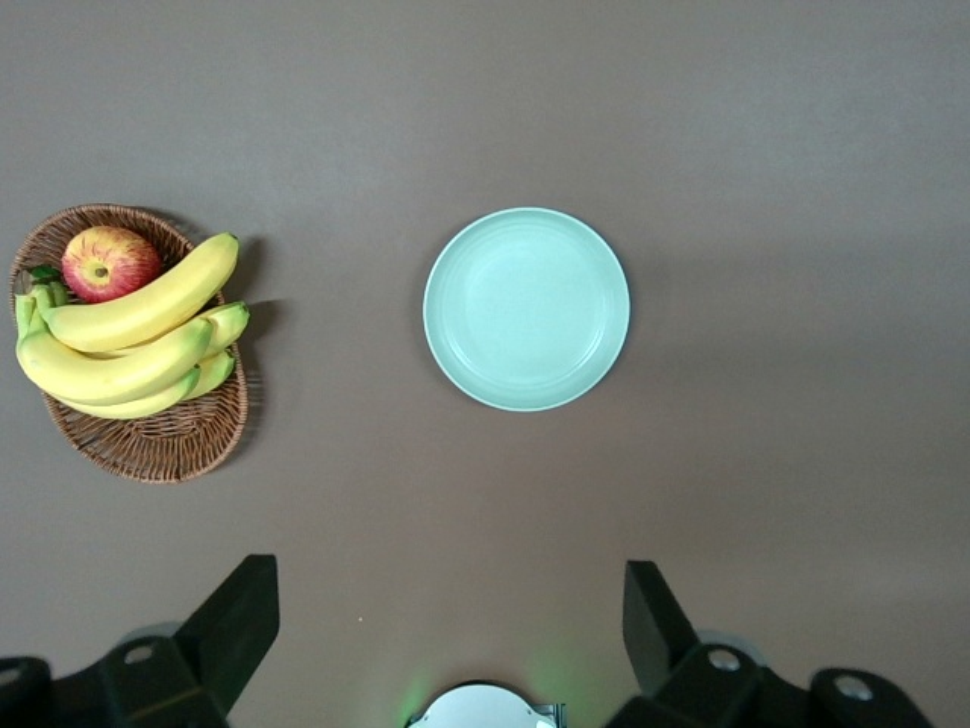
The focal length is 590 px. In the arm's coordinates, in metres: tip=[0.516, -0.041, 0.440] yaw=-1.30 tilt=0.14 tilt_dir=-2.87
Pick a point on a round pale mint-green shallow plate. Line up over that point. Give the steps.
Round pale mint-green shallow plate: pixel (526, 294)
Spot straight below the gripper: (478, 335)
Gap right in the image ≈ 0.049 m
Gap up in the image ≈ 0.039 m
Image right, in the arm's axes = (cos(yaw), sin(yaw)) = (cos(-1.30), sin(-1.30)) = (0.267, -0.964)
Image up, in the arm's axes = (-sin(yaw), cos(yaw)) = (0.964, 0.267)
Move = gap right × image right + gap up × image up = 0.049 × (0.267, -0.964) + 0.039 × (0.964, 0.267) = (0.051, -0.037) m
Target = tip + move = (0.516, -0.041) + (0.051, -0.037) = (0.567, -0.078) m
Distance to move = √(0.051² + (-0.037)²) = 0.063 m
Lined up already (within 0.02 m)? 0.063 ≥ 0.02, so no
